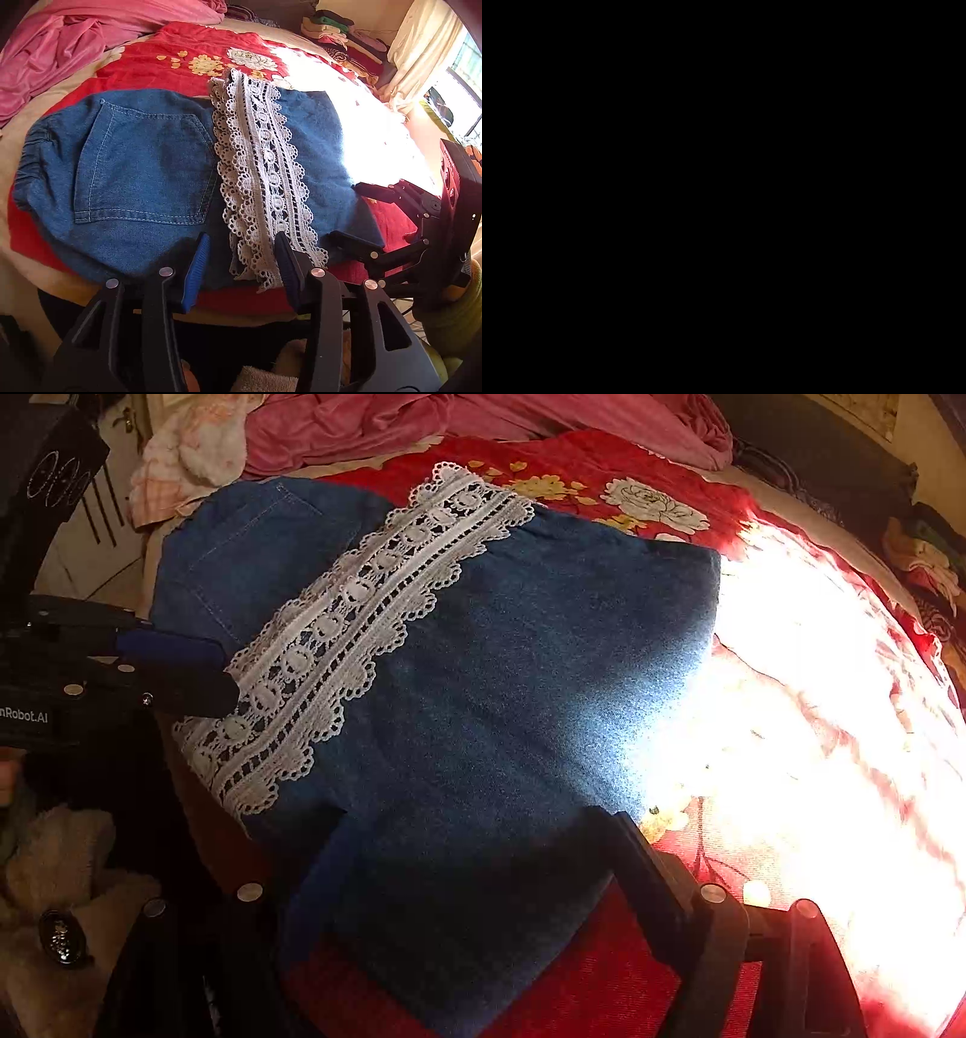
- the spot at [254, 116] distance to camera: 15.4 cm.
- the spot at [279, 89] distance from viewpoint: 19.5 cm.
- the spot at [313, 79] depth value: 36.3 cm.
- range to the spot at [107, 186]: 9.9 cm.
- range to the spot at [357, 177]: 20.0 cm.
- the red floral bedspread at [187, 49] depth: 26.7 cm.
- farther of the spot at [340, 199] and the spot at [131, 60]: The spot at [131, 60].
